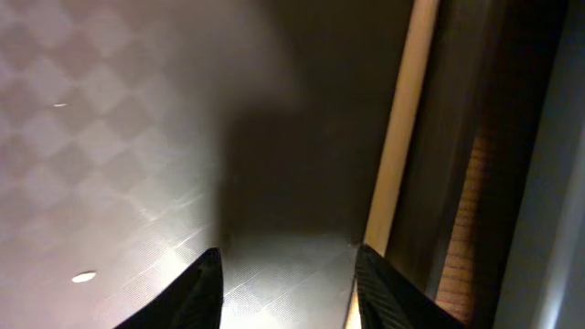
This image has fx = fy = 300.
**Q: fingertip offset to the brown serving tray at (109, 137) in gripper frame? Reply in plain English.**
Using the gripper's own axes, the move from the fingertips to the brown serving tray at (109, 137) is 60 millimeters left, 38 millimeters up and 20 millimeters forward.

